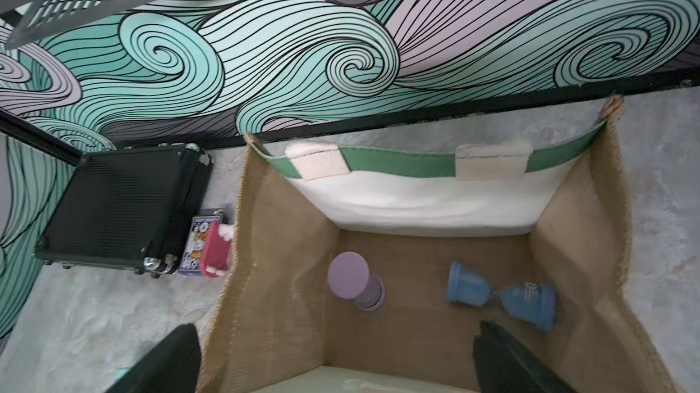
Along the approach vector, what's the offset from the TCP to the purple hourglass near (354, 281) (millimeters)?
164
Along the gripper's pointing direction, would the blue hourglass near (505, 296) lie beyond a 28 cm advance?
No
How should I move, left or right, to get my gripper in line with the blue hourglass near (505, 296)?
right
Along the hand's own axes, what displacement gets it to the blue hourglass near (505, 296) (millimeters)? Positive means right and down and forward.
[182, 167, 170]
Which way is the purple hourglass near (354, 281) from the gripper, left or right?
right
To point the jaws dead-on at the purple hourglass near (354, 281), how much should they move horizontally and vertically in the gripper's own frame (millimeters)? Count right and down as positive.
[23, 143]
